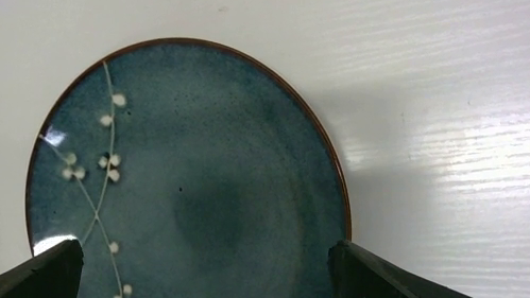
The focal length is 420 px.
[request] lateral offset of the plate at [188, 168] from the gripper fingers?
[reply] left by 1.0 cm
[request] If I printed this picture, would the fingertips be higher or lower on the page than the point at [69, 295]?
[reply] higher
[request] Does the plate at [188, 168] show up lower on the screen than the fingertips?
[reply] no
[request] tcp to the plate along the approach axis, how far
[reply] 9.6 cm
